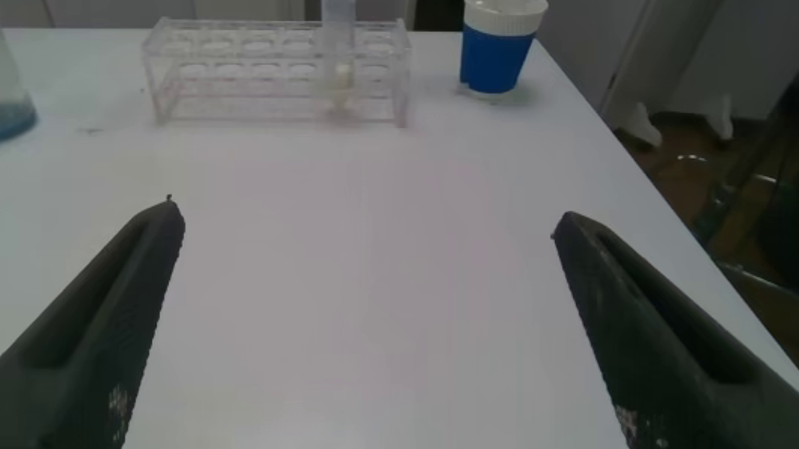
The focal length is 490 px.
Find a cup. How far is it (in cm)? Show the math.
Pixel: (504, 11)
Endpoints: (463, 40), (529, 45)
Size in pixels = √((529 - 463)² + (45 - 40)²) = 66 px
True size ≈ 6.3 cm
Depth = focal length × true size / size in pixels = 490 × 6.3 / 66 = 46.8 cm
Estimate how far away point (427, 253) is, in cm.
34.4
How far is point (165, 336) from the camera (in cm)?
29.4
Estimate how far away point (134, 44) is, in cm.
60.5
